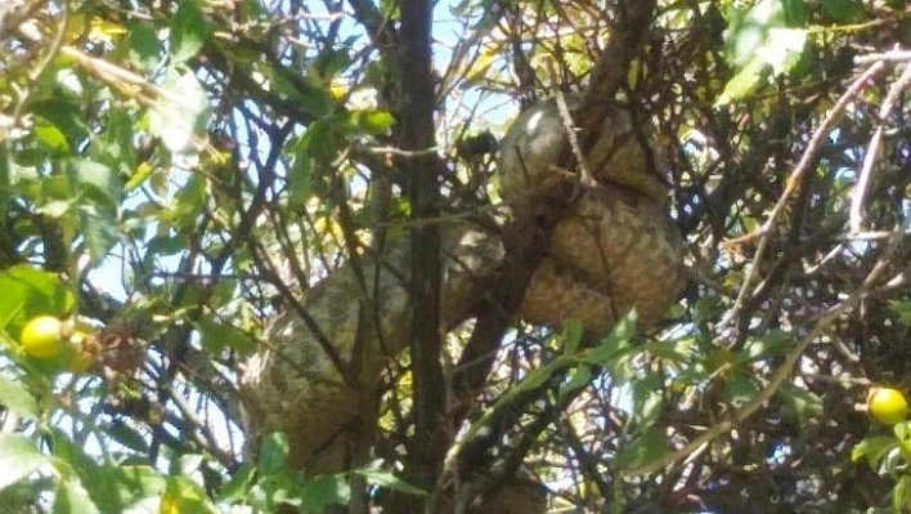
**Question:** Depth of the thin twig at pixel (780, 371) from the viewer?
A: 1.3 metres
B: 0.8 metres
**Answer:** A: 1.3 metres

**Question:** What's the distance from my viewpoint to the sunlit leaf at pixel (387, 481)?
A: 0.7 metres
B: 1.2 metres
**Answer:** B: 1.2 metres

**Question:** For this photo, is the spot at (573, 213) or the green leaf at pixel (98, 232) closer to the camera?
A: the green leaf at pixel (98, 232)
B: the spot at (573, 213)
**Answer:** A: the green leaf at pixel (98, 232)

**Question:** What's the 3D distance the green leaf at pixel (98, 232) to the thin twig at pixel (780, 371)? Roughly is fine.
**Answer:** 0.4 metres

